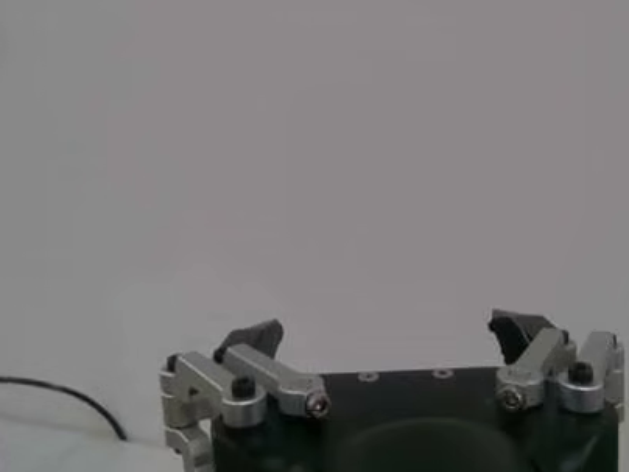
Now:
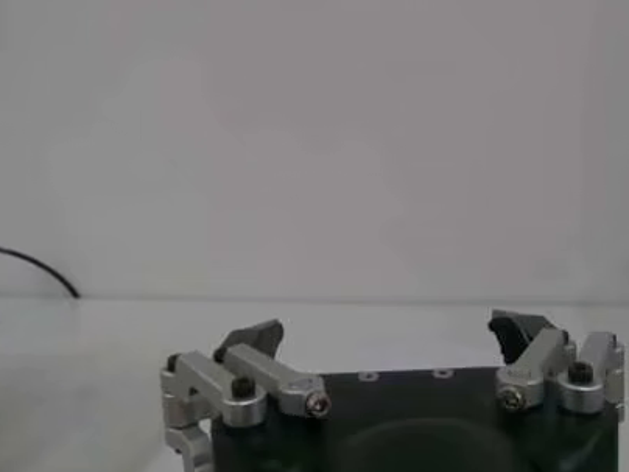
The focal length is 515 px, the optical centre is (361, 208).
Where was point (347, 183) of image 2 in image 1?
[416, 359]
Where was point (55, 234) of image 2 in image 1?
[107, 373]
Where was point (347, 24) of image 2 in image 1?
[425, 190]
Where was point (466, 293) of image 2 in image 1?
out of view
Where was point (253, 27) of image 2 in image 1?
[321, 186]
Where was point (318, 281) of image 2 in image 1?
hidden
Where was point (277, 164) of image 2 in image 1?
[340, 330]
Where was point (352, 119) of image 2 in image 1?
[425, 291]
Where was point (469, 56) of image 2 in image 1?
[564, 235]
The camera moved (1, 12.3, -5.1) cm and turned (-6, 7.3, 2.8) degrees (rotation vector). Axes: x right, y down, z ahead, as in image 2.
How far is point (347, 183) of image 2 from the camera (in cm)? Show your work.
In image 1: (416, 359)
Lens distortion: small
Without the rotation = (416, 359) rotated by (6, -7.3, -2.8) degrees = (355, 300)
Disparity in y = 300 − 183 = 117 px
Pixels from centre = 300 − 208 = 92 px
Depth = (focal length × move down − pixels from centre × move ahead) ÷ disparity = (515 × 12.3 − 92 × (-5.1)) ÷ 117 = (6334.5 − (-469.2)) ÷ 117 = 6803.7 ÷ 117 = 58.2 cm
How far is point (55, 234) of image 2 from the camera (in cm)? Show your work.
In image 1: (107, 373)
Lens distortion: small
Without the rotation = (107, 373) rotated by (6, -7.3, -2.8) degrees = (37, 339)
Disparity in y = 339 − 234 = 105 px
Pixels from centre = 339 − 208 = 131 px
Depth = (focal length × move down − pixels from centre × move ahead) ÷ disparity = (515 × 12.3 − 131 × (-5.1)) ÷ 105 = (6334.5 − (-668.1)) ÷ 105 = 7002.6 ÷ 105 = 66.7 cm
